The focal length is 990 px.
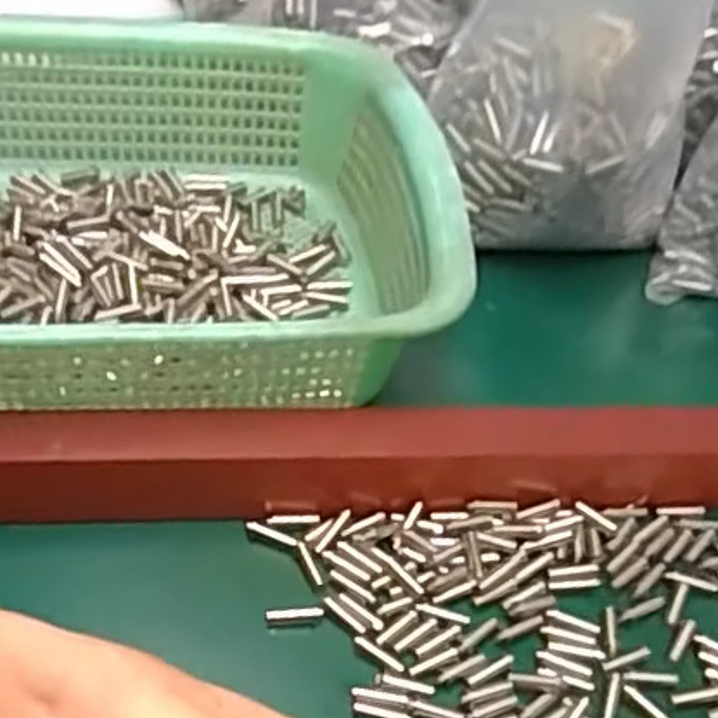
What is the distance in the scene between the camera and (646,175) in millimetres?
508

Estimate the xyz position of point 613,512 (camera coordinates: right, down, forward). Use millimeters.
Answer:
(106, 65, 412)

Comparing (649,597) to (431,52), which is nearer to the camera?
(649,597)

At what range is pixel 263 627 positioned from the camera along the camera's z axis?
0.36m

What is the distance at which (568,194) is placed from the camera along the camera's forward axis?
19.47 inches

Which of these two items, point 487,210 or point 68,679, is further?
point 487,210

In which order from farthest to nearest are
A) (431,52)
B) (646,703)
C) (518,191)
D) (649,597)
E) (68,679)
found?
1. (431,52)
2. (518,191)
3. (649,597)
4. (646,703)
5. (68,679)

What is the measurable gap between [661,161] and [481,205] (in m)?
0.09

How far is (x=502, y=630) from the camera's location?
0.37 m

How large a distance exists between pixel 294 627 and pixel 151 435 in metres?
0.09

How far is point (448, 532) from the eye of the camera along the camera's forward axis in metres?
0.39

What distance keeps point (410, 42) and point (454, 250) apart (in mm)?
178

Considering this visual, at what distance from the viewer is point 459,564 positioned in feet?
1.26

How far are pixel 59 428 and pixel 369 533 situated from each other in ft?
0.41

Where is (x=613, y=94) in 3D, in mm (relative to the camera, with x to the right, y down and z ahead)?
(120, -121, 504)

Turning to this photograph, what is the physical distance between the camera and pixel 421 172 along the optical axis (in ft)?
1.46

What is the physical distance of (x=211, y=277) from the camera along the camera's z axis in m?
0.47

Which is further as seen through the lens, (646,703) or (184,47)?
(184,47)

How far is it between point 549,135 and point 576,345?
0.354ft

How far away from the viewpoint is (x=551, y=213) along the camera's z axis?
50.6 centimetres

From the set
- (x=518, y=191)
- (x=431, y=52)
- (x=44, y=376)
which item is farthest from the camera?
(x=431, y=52)

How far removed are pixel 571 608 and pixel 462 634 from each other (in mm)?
47

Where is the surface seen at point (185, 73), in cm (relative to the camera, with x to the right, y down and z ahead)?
(-8.6, -13.7, 52.0)
